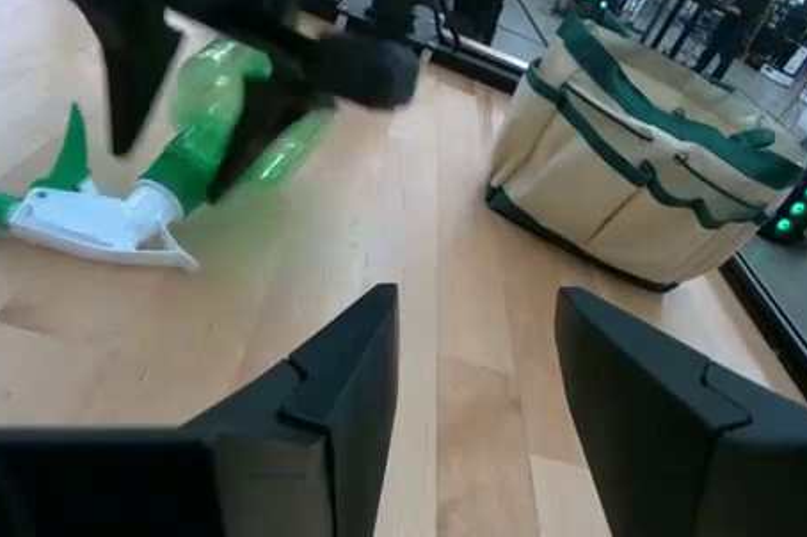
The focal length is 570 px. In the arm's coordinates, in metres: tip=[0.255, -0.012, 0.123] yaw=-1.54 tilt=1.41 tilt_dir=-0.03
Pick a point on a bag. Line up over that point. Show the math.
Bag: pixel (646, 164)
Spot straight below the gripper: below the picture
Error right in the picture ≈ 0.159 m
Error up in the picture ≈ 0.261 m
Picture right, in the arm's axes = (cos(yaw), sin(yaw)) = (cos(-1.54), sin(-1.54)) = (0.031, -1.000)
Picture up, in the arm's axes = (-sin(yaw), cos(yaw)) = (1.000, 0.031)
Move = error right × picture right + error up × picture up = 0.159 × (0.031, -1.000) + 0.261 × (1.000, 0.031) = (0.266, -0.151) m
New position = tip + move = (0.255, -0.012) + (0.266, -0.151) = (0.521, -0.163) m
Length of the move = √(0.266² + (-0.151)²) = 0.306 m
Lined up before moving (within 0.02 m)? 0.306 ≥ 0.02, so no
